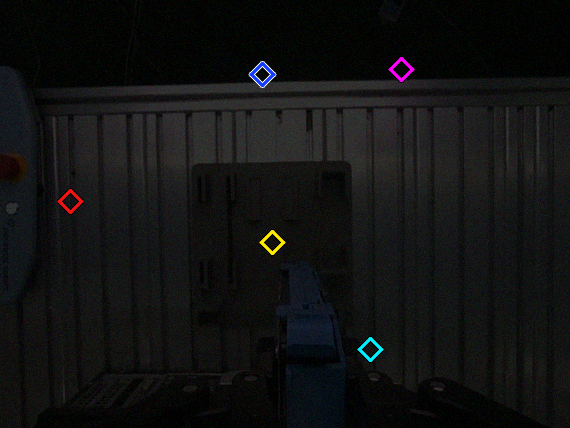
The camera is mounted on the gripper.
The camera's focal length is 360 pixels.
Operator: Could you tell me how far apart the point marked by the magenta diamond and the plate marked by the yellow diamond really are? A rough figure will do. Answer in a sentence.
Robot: I'd say 1089 mm.
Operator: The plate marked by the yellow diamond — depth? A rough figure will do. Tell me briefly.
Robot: 462 mm from the camera.
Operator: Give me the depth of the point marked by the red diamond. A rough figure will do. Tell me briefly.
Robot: 472 mm from the camera.
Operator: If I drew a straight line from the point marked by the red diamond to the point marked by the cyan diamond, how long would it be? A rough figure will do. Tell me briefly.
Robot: Straight line: 449 mm.
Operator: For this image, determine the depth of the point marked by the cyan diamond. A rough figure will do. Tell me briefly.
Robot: Estimated at 473 mm.
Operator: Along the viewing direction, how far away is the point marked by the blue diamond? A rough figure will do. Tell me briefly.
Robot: Estimated at 1292 mm.
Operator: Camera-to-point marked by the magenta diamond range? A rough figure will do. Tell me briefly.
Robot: Close to 1278 mm.
